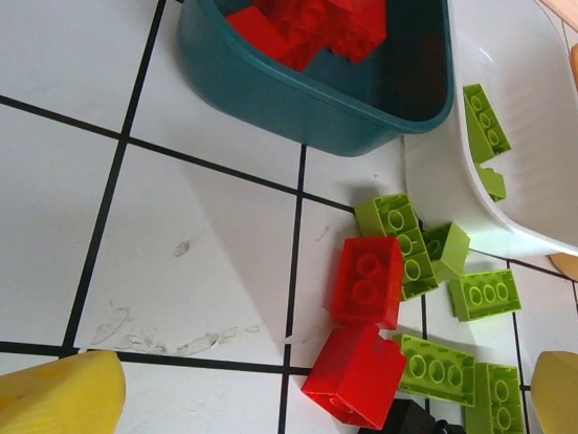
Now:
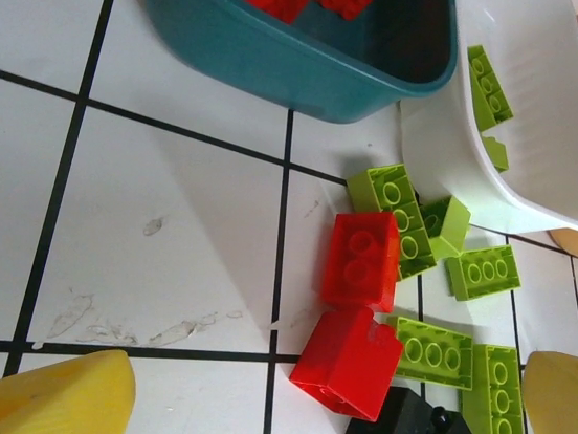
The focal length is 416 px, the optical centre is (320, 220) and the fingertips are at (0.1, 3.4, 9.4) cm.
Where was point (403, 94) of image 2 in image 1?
[404, 131]
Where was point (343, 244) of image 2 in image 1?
[351, 266]
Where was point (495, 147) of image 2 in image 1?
[493, 177]
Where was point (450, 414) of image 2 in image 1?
[453, 428]
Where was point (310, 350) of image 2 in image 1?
[320, 363]
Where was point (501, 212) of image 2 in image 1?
[499, 237]
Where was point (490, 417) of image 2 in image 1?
[492, 433]
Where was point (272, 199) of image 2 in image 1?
[287, 225]
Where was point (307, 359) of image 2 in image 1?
[318, 371]
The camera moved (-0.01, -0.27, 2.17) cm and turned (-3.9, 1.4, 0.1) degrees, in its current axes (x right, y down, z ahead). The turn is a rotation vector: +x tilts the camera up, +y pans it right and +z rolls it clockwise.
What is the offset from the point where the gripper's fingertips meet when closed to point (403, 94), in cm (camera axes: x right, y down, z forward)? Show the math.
Match in image 1: (404, 131)
Lens distortion: small
With the camera's turn undone = (404, 131) rotated by (3.9, -1.4, -0.1) degrees = (395, 101)
Disparity in x = 395 − 403 = -8 px, too small to triangulate
Depth by eye ≈ 19.5 cm
Right of the camera = (x − centre x) × depth / focal length = (403 − 320) × 19.5 / 416 = 3.9 cm
Down from the camera = (y − centre y) × depth / focal length = (94 − 220) × 19.5 / 416 = -5.9 cm
From the fingertips = (right, down, depth) − fingertips = (3.9, -5.9, 19.5) − (0.1, 3.4, 9.4) = (3.8, -9.3, 10.1) cm
Would the fingertips close on that exact spot? no
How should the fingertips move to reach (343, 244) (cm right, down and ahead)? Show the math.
Match in image 1: (351, 266)
Lens distortion: small
With the camera's turn undone = (351, 266) rotated by (3.9, -1.4, -0.1) degrees = (341, 237)
Disparity in y = 237 − 244 = -7 px, too small to triangulate
Depth by eye ≈ 21.5 cm
Right of the camera = (x − centre x) × depth / focal length = (343 − 320) × 21.5 / 416 = 1.2 cm
Down from the camera = (y − centre y) × depth / focal length = (244 − 220) × 21.5 / 416 = 1.2 cm
From the fingertips = (right, down, depth) − fingertips = (1.2, 1.2, 21.5) − (0.1, 3.4, 9.4) = (1.1, -2.2, 12.1) cm
Would the fingertips close on that exact spot? no
